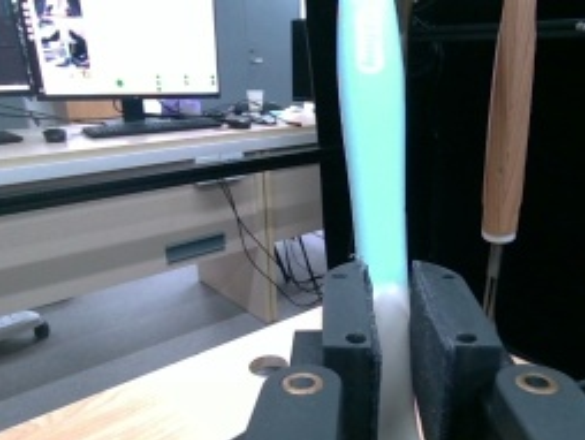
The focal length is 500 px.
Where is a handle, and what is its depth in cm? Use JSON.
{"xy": [510, 100], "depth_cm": 22.4}
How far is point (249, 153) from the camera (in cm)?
160.3
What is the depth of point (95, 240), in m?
1.452
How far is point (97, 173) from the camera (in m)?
1.336
